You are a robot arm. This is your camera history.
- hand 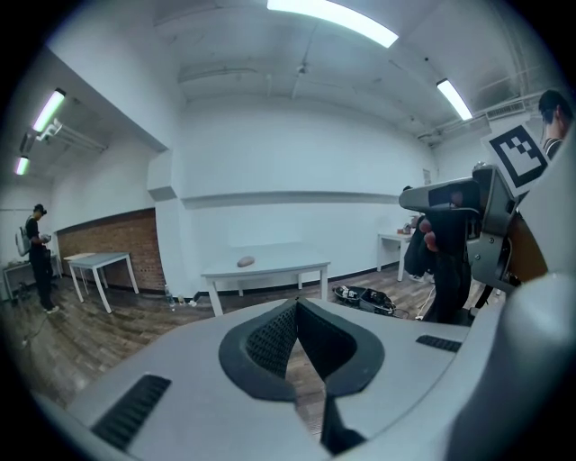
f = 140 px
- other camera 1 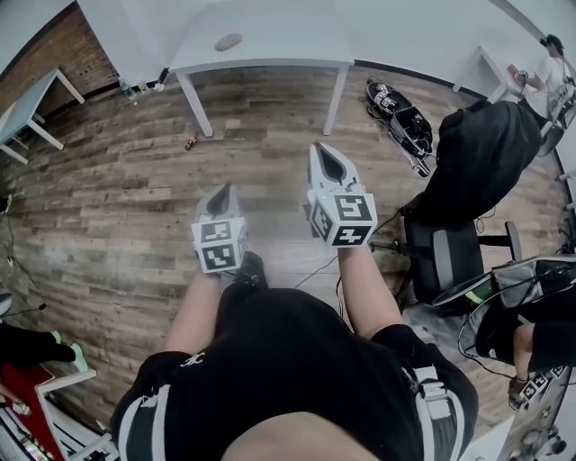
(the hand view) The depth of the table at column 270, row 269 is 98 cm.
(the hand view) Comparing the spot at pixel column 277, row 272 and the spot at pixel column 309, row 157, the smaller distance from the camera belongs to the spot at pixel column 277, row 272.
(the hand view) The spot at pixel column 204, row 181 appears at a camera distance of 157 cm.
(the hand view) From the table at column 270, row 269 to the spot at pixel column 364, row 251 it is 202 cm.
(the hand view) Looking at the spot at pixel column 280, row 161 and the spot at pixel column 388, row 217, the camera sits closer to the spot at pixel column 280, row 161.
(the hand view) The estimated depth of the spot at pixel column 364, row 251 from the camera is 234 cm.
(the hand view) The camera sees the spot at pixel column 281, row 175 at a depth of 177 cm.
